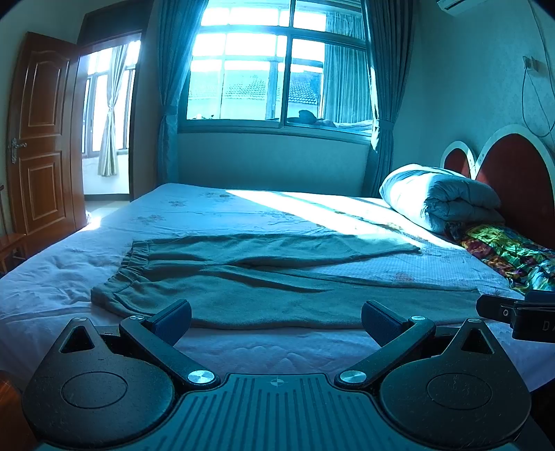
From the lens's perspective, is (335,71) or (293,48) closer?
(293,48)

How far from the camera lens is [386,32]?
4.983 feet

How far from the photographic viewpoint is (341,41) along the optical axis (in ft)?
5.54

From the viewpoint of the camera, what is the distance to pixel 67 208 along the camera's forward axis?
1862mm

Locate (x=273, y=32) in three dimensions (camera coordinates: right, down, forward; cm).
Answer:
(-3.4, -172.2, 164.7)

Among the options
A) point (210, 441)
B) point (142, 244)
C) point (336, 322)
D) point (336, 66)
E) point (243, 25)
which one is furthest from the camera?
point (336, 66)

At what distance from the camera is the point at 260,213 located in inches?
41.42

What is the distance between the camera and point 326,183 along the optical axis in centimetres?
204.2

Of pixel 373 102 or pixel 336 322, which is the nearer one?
pixel 336 322

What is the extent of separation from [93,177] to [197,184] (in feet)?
8.43

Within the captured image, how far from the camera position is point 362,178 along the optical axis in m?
2.07

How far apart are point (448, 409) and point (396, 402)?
0.047 ft

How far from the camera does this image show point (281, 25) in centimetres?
166.2

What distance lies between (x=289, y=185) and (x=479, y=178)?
140.0cm

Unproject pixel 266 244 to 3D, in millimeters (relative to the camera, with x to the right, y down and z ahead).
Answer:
(-31, 12, 739)

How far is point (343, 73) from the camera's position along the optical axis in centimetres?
202.2

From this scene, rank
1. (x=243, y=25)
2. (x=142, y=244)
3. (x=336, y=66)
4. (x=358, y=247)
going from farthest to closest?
1. (x=336, y=66)
2. (x=243, y=25)
3. (x=358, y=247)
4. (x=142, y=244)

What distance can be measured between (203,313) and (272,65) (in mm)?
2197

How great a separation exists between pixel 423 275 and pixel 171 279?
619 mm

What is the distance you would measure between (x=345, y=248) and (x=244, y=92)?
6.051 ft

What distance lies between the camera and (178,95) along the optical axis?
5.445 ft

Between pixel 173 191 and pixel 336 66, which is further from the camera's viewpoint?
pixel 336 66

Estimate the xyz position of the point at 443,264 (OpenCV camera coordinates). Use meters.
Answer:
(0.519, 0.074, 0.695)
